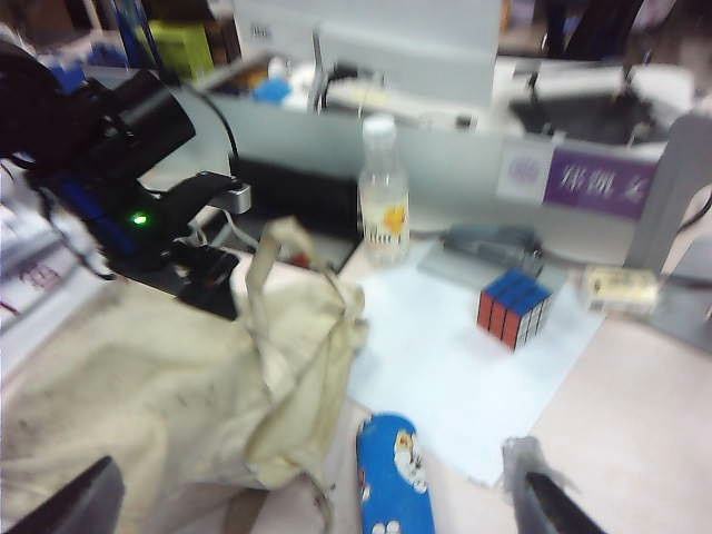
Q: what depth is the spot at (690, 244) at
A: Approx. 71.2 cm.
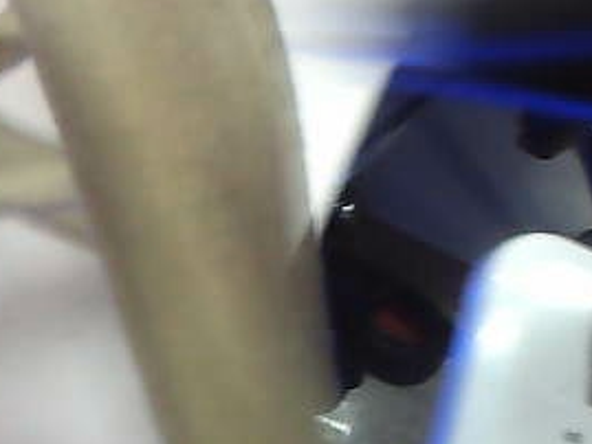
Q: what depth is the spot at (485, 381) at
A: Approx. 40.9 cm.
